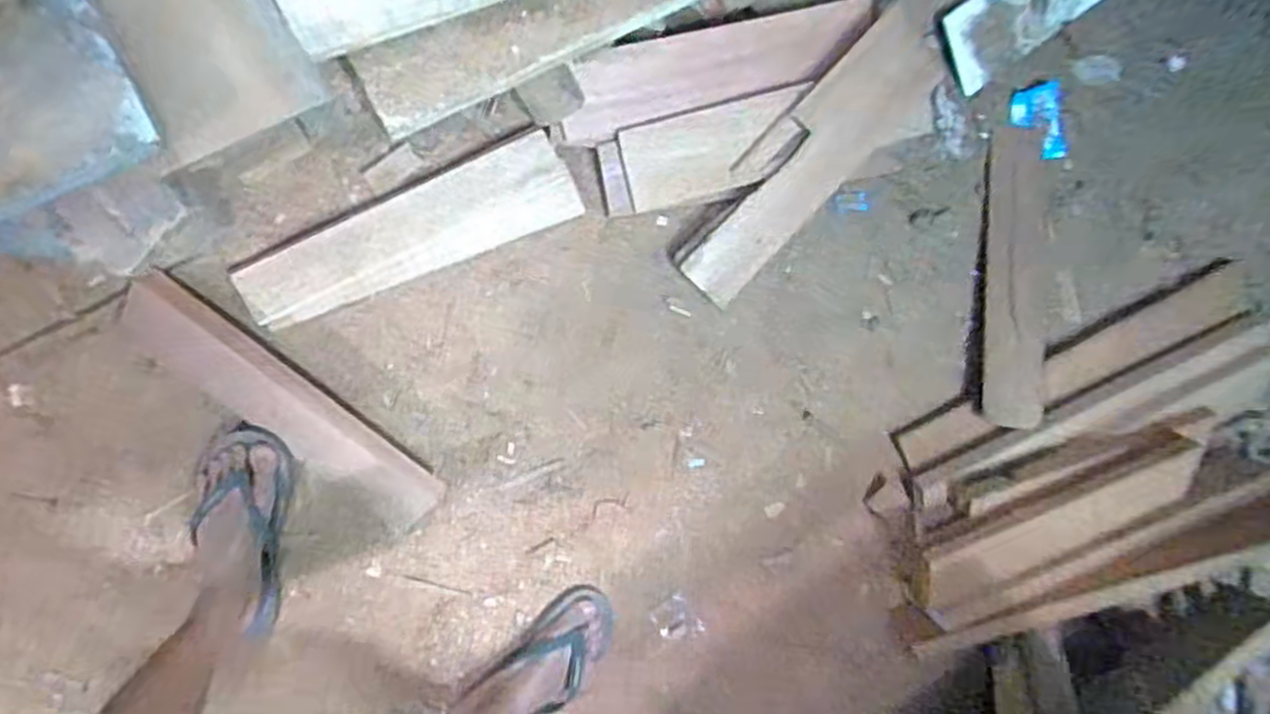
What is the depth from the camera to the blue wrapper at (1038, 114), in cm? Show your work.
Edges: (1045, 80), (1045, 159)
Physical size across the view ≈ 12.5 cm
Apparent size = 159 - 80 = 79 px
Focal length ≈ 780 px
Distance = focal length · physical size / apparent size = 780 · 12.5 / 79 = 123.4 cm
